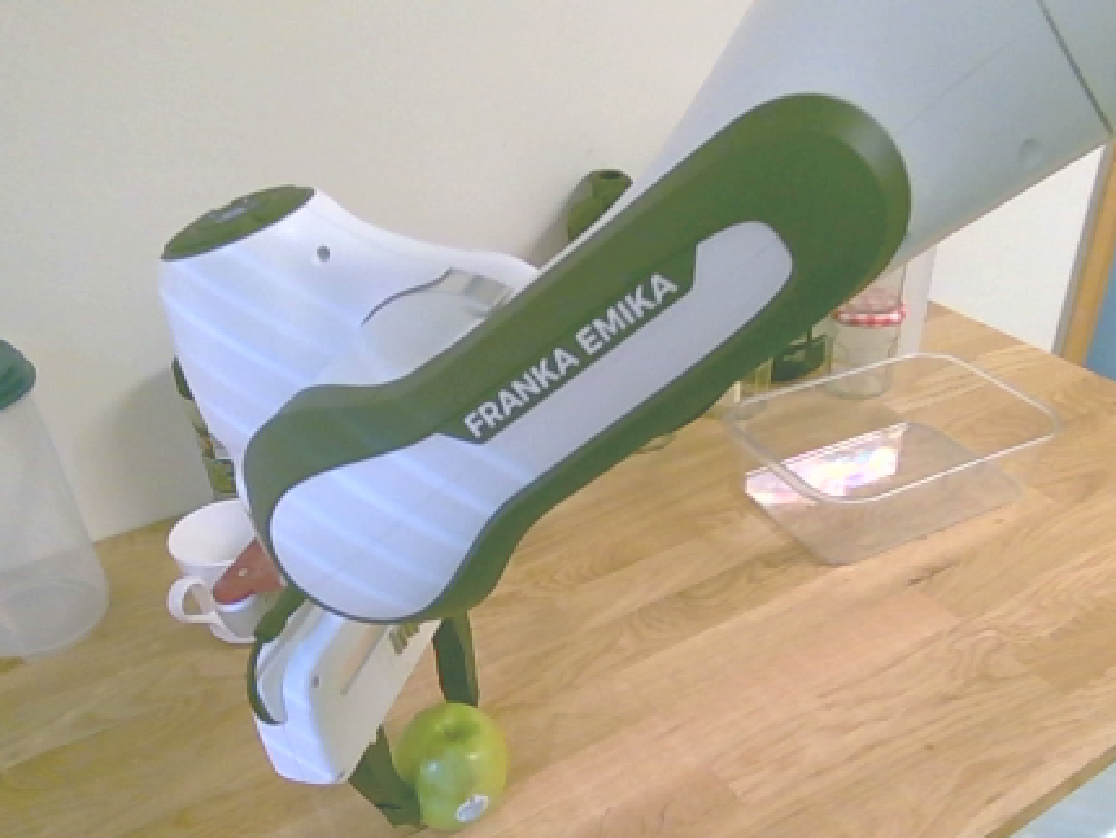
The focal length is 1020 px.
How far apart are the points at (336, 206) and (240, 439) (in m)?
0.108
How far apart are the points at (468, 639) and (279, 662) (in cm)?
18.0
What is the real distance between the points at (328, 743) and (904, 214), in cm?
35.2
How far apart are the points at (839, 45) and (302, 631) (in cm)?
34.3
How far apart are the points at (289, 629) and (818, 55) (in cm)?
33.6
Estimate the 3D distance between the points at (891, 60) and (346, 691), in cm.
36.7
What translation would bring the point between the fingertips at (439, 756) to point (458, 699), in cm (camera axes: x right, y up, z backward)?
0.7, 3.2, -2.4
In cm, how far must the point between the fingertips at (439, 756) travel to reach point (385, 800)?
5.5
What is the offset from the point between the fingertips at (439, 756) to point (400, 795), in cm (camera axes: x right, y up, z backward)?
-1.1, -1.0, 6.0
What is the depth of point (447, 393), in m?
0.319
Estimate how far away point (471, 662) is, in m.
0.645
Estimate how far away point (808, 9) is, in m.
0.279
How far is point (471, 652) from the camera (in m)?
0.644
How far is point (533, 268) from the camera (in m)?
0.436
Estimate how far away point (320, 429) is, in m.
0.337
